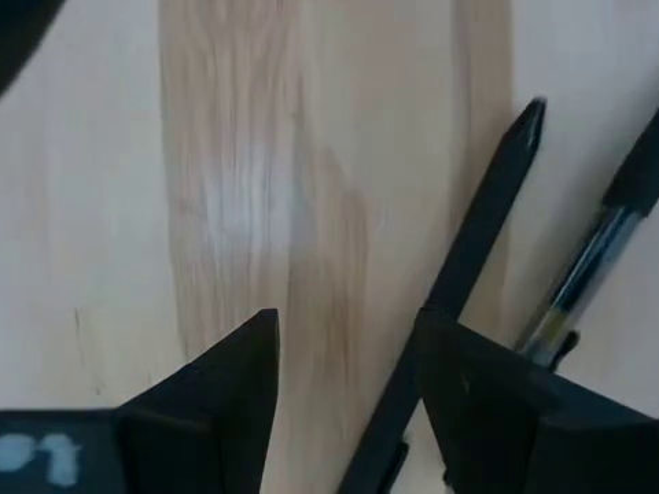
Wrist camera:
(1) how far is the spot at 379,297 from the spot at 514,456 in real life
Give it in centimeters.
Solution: 7.5 centimeters
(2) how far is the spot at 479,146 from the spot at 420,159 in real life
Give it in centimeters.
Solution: 1.7 centimeters
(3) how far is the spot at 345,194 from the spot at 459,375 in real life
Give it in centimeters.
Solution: 7.2 centimeters
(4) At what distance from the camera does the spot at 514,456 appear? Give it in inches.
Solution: 2.5 inches
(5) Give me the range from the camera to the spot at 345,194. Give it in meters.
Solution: 0.137 meters
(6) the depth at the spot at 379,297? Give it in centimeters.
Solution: 13.7 centimeters
